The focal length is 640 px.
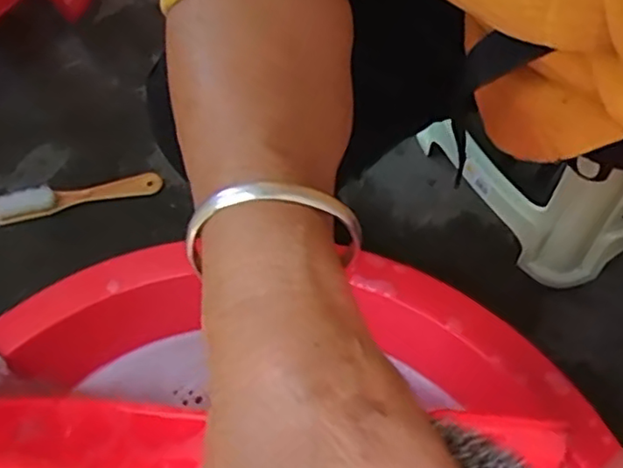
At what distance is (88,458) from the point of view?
58.6 cm

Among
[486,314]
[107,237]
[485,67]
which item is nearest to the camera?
[485,67]

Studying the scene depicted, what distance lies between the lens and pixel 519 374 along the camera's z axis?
527mm

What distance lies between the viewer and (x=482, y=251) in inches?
30.62

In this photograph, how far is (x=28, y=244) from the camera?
2.605 ft

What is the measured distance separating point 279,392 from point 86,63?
0.86 meters

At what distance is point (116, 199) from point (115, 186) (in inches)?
0.69

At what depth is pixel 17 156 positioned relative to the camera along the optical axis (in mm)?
852

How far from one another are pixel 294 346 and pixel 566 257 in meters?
0.61

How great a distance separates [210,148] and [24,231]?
2.136ft

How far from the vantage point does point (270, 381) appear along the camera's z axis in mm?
169

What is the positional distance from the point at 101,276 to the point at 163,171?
28.8cm

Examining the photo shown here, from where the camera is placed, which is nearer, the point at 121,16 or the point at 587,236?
the point at 587,236

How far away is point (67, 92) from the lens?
899 mm

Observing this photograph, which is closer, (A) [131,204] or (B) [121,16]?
(A) [131,204]

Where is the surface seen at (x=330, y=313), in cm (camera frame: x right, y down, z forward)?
(0.5, 2.2, 18.0)

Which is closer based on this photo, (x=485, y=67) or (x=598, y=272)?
(x=485, y=67)

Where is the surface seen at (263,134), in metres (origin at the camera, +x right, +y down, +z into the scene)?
(-0.017, -0.034, 0.222)

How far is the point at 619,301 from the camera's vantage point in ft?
2.34

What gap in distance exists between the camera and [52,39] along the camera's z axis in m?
0.93

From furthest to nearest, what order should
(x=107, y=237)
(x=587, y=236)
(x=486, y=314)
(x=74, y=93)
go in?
(x=74, y=93) → (x=107, y=237) → (x=587, y=236) → (x=486, y=314)

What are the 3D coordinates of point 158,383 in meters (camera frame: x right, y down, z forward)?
(-0.153, 0.150, 0.642)

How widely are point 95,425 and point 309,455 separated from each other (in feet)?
1.63
